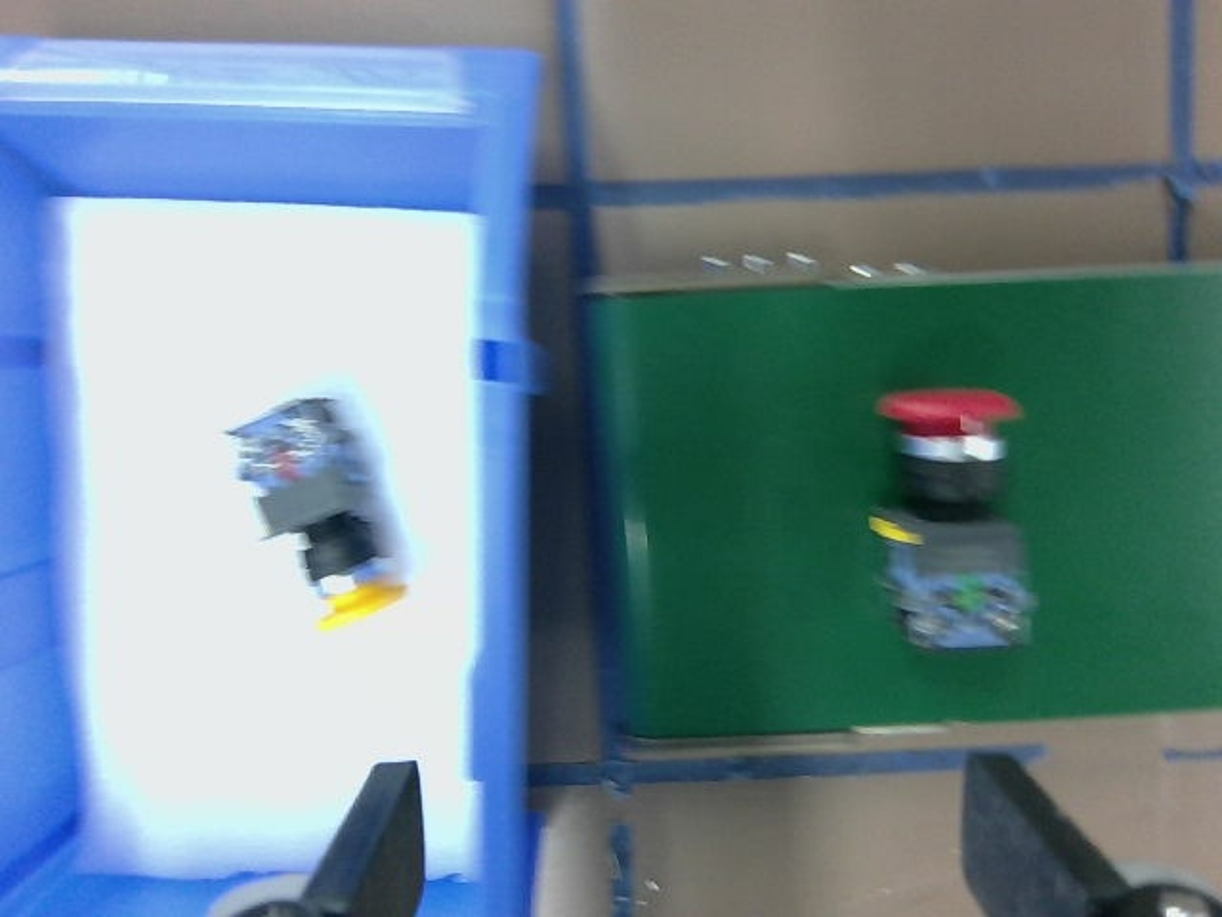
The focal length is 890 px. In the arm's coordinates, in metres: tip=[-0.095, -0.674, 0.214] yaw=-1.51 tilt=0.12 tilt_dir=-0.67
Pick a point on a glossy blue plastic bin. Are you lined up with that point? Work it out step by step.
Glossy blue plastic bin: pixel (413, 128)
Spot straight below the gripper: (608, 586)
Error right in the image ~ -0.066 m
Error up in the image ~ 0.165 m
Image right, in the arm's axes = (cos(yaw), sin(yaw)) = (cos(-1.51), sin(-1.51)) = (0.061, -0.998)
Image up, in the arm's axes = (-sin(yaw), cos(yaw)) = (0.998, 0.061)
Move = error right * image right + error up * image up = -0.066 * (0.061, -0.998) + 0.165 * (0.998, 0.061) = (0.161, 0.076) m
Target = tip + move = (-0.095, -0.674) + (0.161, 0.076) = (0.066, -0.598) m
Distance to move = sqrt(0.161**2 + 0.076**2) = 0.178 m
Lined up (within 0.02 m)? 0.178 >= 0.02, so no
